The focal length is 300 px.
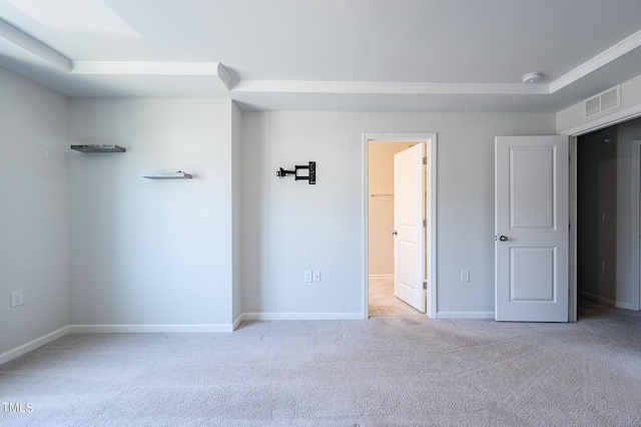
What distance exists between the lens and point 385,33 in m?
2.07

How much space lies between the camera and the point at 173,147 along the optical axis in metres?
3.03

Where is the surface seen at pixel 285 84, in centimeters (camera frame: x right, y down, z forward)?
(-33, -122, 281)

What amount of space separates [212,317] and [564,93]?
13.4ft

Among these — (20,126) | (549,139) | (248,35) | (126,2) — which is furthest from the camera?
(549,139)

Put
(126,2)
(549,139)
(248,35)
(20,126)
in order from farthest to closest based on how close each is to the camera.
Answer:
(549,139) → (20,126) → (248,35) → (126,2)

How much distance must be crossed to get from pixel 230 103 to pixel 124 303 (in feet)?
7.55

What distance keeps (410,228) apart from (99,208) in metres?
3.49

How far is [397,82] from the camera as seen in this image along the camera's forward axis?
2799 millimetres

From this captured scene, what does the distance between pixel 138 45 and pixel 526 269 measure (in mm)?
4185

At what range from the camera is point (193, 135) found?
3.03 meters

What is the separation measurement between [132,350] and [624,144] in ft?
19.7

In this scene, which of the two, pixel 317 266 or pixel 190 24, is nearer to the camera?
pixel 190 24

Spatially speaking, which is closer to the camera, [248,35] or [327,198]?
[248,35]

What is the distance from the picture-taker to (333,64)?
250 centimetres

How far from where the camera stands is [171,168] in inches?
119

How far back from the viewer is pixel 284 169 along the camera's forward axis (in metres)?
3.32

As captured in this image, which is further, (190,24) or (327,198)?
(327,198)

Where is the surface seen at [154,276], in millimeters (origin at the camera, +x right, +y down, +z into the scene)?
(-1693, 639, 3027)

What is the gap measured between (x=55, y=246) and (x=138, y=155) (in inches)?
45.2

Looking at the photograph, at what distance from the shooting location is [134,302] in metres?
3.03

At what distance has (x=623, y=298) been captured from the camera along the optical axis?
376cm

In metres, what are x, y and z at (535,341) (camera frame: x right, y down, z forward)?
(1.99, 1.18, 2.74)
